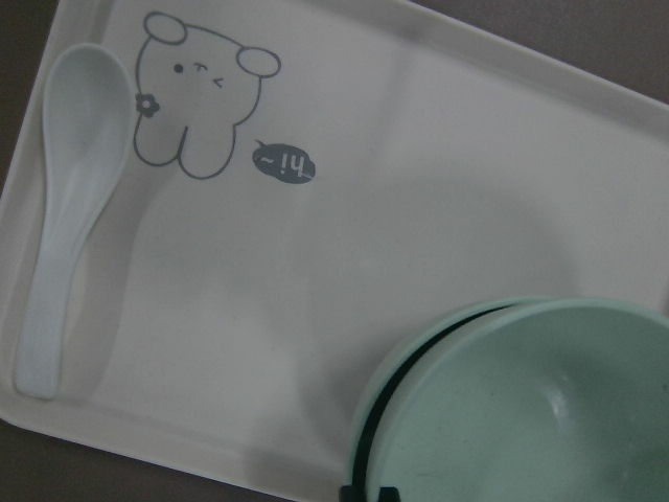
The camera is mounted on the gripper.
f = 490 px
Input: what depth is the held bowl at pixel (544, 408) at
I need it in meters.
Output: around 0.199 meters
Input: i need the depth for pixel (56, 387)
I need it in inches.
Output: around 8.1 inches
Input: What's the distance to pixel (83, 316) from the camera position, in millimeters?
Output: around 213 millimeters
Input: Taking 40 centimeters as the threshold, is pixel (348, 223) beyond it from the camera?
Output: no
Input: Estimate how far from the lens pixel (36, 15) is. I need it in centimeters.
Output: around 20.3 centimeters
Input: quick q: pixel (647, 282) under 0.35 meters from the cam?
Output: yes
